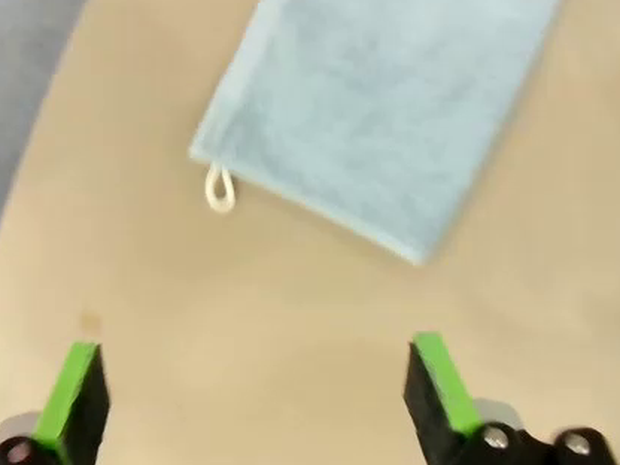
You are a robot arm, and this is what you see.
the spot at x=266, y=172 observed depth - 0.365 m
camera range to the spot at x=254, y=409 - 0.403 m
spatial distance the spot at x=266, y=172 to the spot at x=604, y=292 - 0.272 m
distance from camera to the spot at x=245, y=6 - 0.342 m
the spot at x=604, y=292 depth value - 0.374 m
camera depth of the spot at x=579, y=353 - 0.385 m
